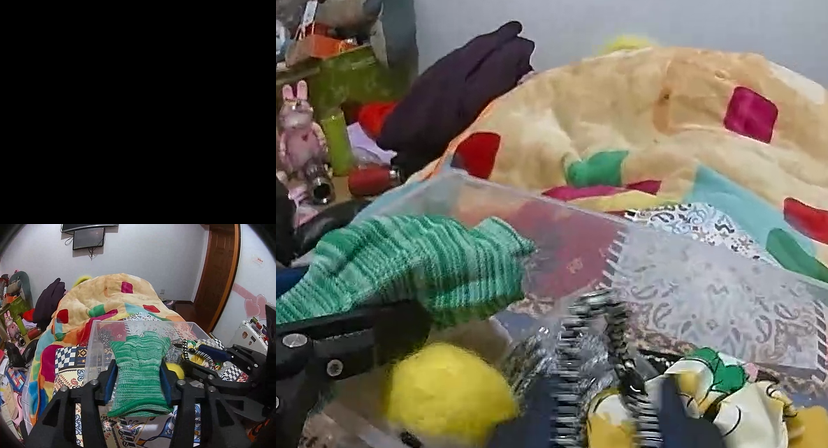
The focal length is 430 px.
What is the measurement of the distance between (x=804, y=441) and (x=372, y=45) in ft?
5.924

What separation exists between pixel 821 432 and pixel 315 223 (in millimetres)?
791

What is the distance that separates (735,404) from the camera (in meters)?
0.116

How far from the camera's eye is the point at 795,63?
48.71 inches

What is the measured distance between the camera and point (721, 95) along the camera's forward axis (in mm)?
648

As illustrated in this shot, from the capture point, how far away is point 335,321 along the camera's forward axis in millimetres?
104

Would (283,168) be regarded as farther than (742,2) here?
No

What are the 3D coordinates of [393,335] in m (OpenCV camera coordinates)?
(-0.047, 0.031, 0.117)

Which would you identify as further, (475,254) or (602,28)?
(602,28)

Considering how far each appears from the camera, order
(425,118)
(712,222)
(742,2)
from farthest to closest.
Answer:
(742,2) > (425,118) > (712,222)

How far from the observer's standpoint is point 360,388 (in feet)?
0.388

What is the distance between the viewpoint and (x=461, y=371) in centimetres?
12.0

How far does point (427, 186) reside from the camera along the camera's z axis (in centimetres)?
24.0

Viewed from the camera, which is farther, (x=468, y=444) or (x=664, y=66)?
(x=664, y=66)

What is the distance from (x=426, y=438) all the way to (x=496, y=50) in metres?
0.932

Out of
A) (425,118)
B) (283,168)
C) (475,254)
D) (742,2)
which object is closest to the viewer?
(475,254)

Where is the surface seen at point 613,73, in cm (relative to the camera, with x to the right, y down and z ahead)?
(10.1, -26.7, 72.6)

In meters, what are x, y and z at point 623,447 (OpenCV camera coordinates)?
(0.018, 0.058, 0.101)

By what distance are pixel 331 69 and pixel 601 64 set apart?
1.107 metres

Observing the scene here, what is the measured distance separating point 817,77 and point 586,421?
5.048 ft

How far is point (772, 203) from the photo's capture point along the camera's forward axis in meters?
0.503

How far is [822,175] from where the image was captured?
57.0 centimetres

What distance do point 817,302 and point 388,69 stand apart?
1.776 m
